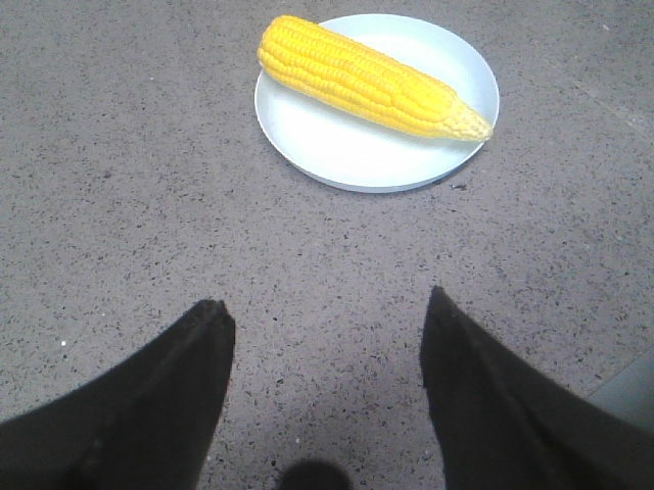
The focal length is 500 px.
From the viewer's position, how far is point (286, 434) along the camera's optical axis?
0.883 ft

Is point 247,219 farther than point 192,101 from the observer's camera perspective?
No

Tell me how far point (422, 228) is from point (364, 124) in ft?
0.329

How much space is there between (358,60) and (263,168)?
0.102 meters

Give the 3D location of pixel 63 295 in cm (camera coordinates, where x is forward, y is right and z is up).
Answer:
(31.9, -16.7, -4.6)

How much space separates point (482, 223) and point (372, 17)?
8.23 inches

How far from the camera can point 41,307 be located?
0.314m

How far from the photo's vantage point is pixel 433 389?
115mm

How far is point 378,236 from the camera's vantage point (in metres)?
0.334

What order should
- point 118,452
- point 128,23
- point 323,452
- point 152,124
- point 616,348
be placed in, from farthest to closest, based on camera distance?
point 128,23
point 152,124
point 616,348
point 323,452
point 118,452

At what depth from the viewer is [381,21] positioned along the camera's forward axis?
430 millimetres

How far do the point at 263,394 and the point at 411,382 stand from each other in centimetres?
8.3

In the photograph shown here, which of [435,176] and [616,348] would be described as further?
[435,176]

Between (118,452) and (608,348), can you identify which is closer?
(118,452)

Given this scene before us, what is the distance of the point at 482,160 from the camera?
1.202ft

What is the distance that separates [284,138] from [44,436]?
0.319 meters

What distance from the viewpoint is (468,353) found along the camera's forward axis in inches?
3.81

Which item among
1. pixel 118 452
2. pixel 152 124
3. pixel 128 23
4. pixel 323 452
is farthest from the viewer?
pixel 128 23

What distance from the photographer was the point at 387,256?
12.82 inches

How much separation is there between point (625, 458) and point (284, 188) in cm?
30.8

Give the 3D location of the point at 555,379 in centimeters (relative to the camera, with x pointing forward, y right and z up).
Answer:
(28.0, 12.6, -8.7)

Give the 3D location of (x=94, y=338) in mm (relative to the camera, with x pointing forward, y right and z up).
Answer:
(302, -140, -69)

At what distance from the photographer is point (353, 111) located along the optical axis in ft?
1.198
